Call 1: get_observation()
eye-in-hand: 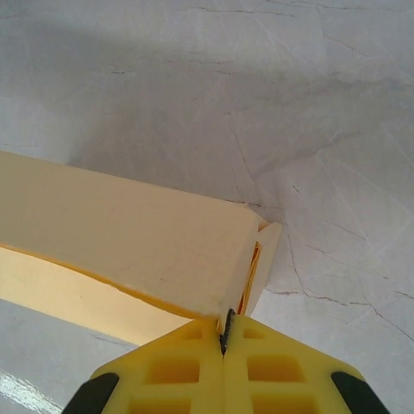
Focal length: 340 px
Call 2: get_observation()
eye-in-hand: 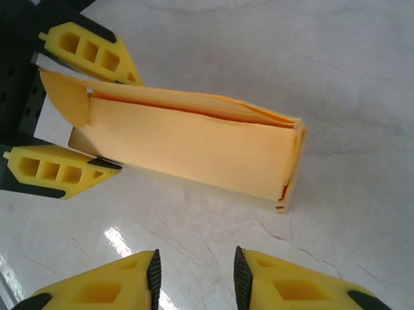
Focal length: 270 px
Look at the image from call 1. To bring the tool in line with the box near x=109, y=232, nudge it left.
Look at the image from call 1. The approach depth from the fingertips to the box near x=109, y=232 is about 27 mm.
